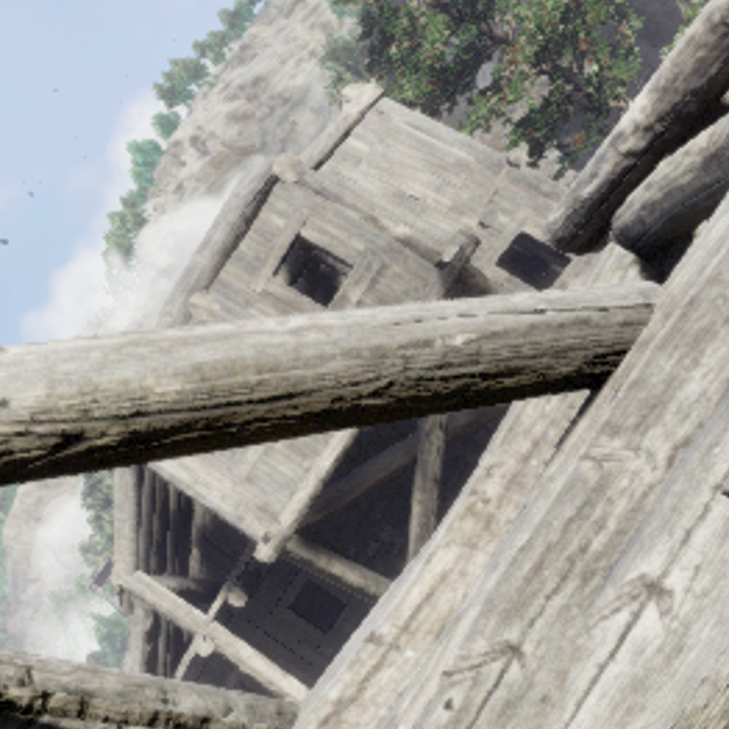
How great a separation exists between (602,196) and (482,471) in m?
2.24

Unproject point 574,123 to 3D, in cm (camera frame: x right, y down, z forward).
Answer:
(807, -933, 3724)

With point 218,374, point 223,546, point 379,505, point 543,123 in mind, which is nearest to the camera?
point 218,374

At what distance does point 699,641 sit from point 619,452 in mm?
1636

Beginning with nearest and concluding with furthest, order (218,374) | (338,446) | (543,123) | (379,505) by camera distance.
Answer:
(218,374), (338,446), (379,505), (543,123)

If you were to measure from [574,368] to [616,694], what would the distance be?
6.31 ft

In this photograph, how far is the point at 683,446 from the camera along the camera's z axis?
11.7 feet

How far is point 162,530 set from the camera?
17.1 metres

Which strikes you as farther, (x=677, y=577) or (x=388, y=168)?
(x=388, y=168)

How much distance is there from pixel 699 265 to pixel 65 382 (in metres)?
2.54

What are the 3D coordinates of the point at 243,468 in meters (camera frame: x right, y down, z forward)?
(-1.74, 1.49, 12.34)

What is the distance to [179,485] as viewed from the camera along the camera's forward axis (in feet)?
40.6

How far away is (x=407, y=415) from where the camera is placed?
11.5 ft

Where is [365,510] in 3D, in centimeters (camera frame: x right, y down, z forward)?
(-2, 243, 1451)

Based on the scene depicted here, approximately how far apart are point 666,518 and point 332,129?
45.4ft

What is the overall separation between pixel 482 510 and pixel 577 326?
8.55 feet

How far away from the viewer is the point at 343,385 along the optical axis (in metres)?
3.25

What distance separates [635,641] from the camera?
2025 mm

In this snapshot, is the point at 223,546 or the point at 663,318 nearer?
the point at 663,318

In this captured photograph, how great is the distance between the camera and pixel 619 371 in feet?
12.5

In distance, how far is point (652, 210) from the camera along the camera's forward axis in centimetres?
578

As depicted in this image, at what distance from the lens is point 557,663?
3.48 m
